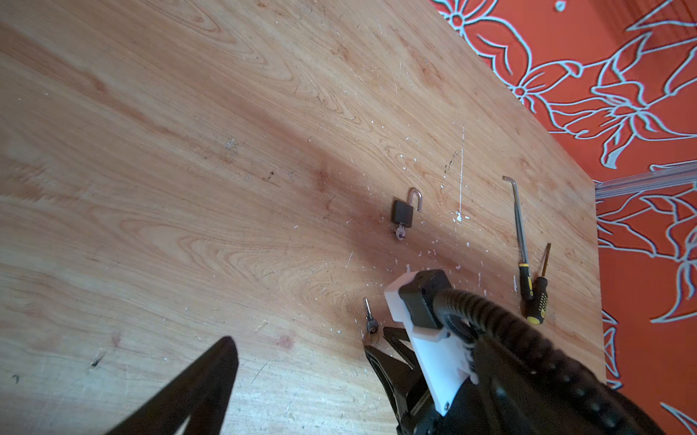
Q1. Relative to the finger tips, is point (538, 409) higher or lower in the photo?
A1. Lower.

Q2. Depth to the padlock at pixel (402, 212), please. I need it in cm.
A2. 33.6 cm.

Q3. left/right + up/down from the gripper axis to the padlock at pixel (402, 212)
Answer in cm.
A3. 6.9 cm right, 6.7 cm down.

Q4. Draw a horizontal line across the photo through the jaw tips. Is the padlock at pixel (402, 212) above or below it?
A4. Above.

